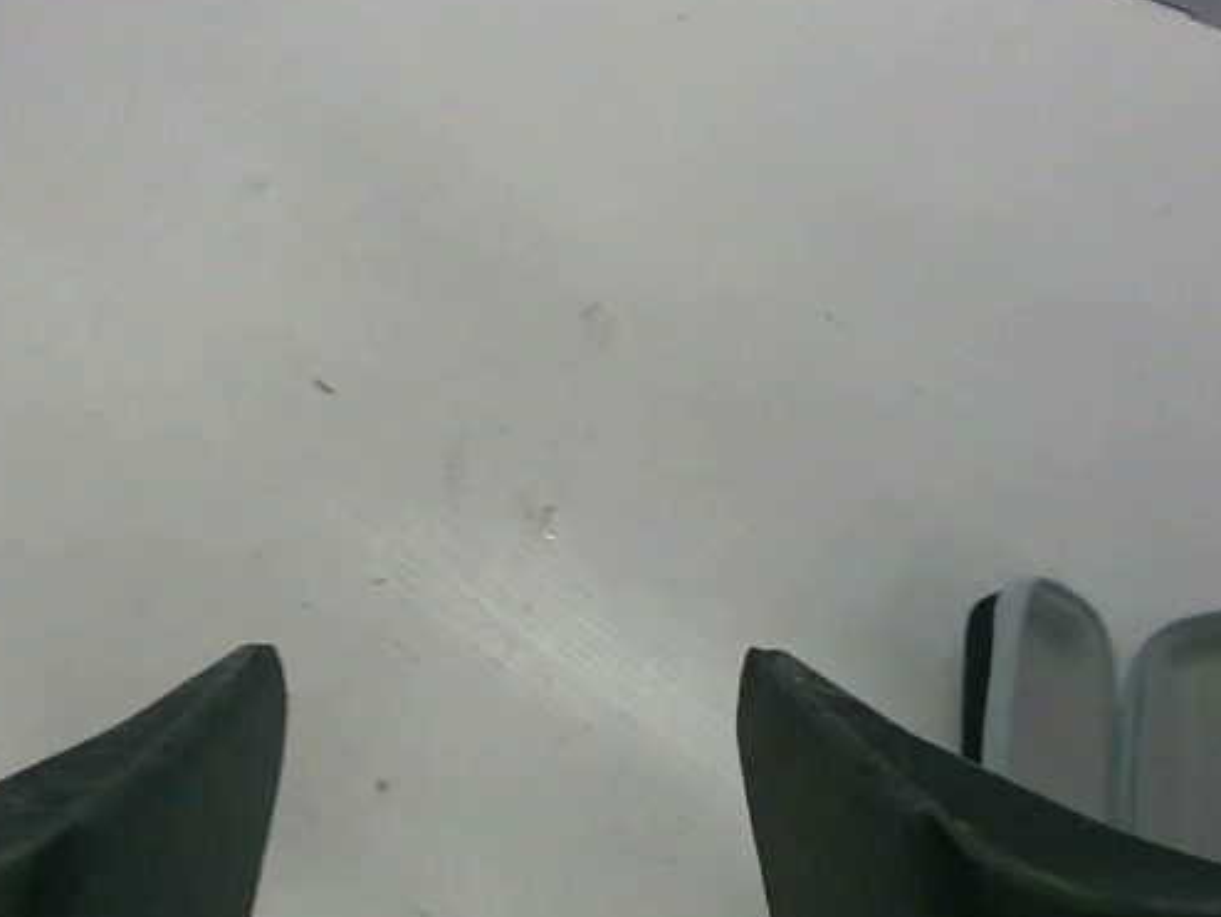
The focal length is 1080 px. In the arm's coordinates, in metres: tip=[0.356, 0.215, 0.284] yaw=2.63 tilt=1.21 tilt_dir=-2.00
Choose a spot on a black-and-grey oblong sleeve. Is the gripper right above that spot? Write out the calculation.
Black-and-grey oblong sleeve: at (1197, 737)
Where the gripper would land: (666, 819)
Gap right in the picture ~ 0.186 m
Gap up in the picture ~ 0.023 m
Picture right, in the arm's axes = (cos(yaw), sin(yaw)) = (cos(2.63), sin(2.63)) = (-0.872, 0.490)
Picture up, in the arm's axes = (-sin(yaw), cos(yaw)) = (-0.490, -0.872)
Move = gap right * picture right + gap up * picture up = 0.186 * (-0.872, 0.490) + 0.023 * (-0.490, -0.872) = (-0.173, 0.071) m
Target = tip + move = (0.356, 0.215) + (-0.173, 0.071) = (0.183, 0.286) m
Length of the move = sqrt((-0.173)**2 + 0.071**2) = 0.187 m
Lined up (within 0.02 m)? 0.187 >= 0.02, so no
